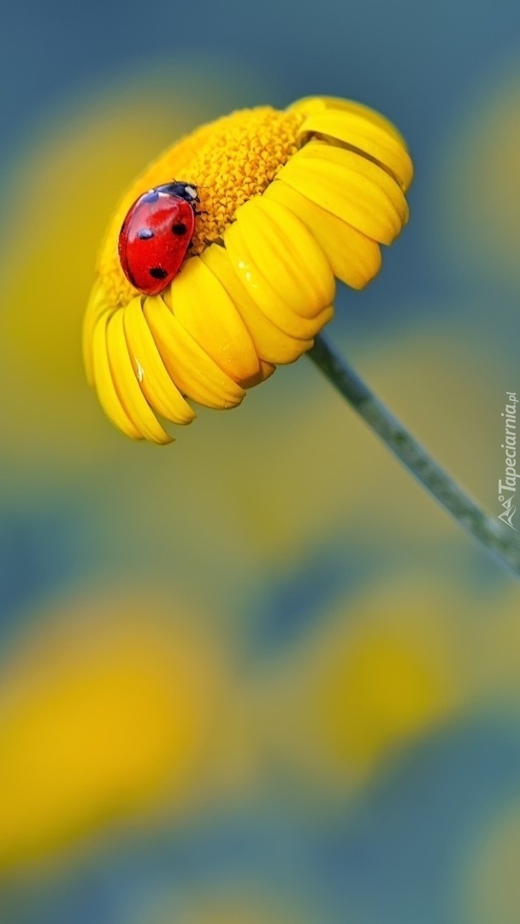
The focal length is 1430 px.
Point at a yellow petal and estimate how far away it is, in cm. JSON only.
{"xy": [130, 383], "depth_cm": 8.4}
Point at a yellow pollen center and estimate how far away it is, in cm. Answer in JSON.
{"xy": [215, 174], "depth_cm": 8.1}
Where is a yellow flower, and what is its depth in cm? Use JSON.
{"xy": [245, 257], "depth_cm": 8.0}
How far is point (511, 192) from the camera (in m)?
0.090
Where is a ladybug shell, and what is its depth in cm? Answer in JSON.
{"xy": [155, 239], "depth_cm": 8.1}
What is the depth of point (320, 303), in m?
0.080
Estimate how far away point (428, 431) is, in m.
0.087
